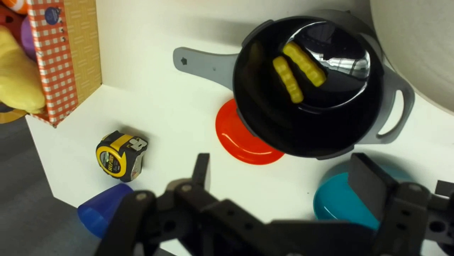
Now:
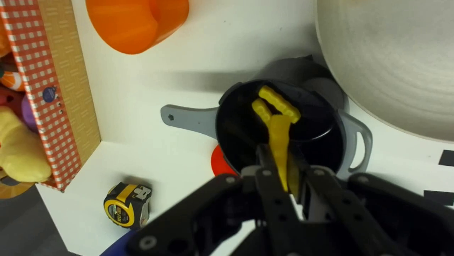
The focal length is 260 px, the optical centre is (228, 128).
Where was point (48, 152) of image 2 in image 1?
[44, 80]
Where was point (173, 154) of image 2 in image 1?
[177, 108]
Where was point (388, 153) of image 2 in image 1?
[409, 137]
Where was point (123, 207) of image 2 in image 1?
[116, 156]
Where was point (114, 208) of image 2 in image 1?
[107, 156]
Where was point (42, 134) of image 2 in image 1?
[40, 58]
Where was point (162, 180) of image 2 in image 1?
[160, 135]
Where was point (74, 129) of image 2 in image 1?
[75, 63]
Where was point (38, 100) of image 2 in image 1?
[39, 19]
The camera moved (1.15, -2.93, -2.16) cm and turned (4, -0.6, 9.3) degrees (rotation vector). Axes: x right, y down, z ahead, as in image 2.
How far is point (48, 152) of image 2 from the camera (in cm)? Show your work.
Match in image 1: (44, 80)
Lens distortion: small
Without the rotation = (44, 80) rotated by (-4, 0.6, -9.3) degrees = (45, 128)
Disparity in y = 128 - 152 = -24 px
Pixels from centre = 128 - 128 = 0 px
Depth = (focal length * move down - pixels from centre * move ahead) / disparity = (260 * (-2.93) - 0 * (-2.16)) / (-24) = (-761.8 - 0) / (-24) = -761.8 / (-24) = 31.7 cm
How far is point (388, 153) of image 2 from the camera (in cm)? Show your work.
Match in image 1: (409, 137)
Lens distortion: small
Without the rotation = (409, 137) rotated by (-4, 0.6, -9.3) degrees = (414, 125)
Disparity in y = 125 - 153 = -28 px
Pixels from centre = 125 - 128 = -3 px
Depth = (focal length * move down - pixels from centre * move ahead) / disparity = (260 * (-2.93) - (-3) * (-2.16)) / (-28) = (-761.8 - 6.48) / (-28) = -768.28 / (-28) = 27.4 cm
